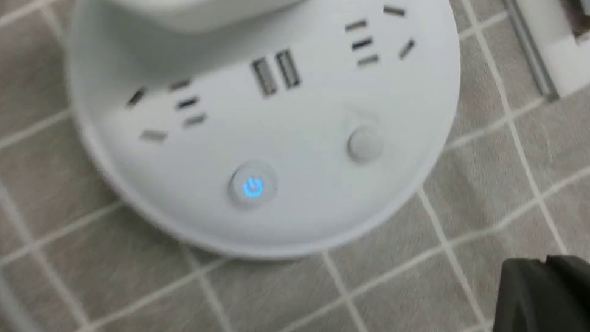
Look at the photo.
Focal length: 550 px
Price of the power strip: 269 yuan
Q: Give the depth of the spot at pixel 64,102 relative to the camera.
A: roughly 0.214 m
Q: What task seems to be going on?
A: The gripper seems to be approaching a round white power strip, perhaps to press a button or plug something in.
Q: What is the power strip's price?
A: 269 yuan
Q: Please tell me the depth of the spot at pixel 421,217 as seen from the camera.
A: roughly 0.216 m
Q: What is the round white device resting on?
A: A grey cloth with white grid lines
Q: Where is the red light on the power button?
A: The power button's light is blue, not red.
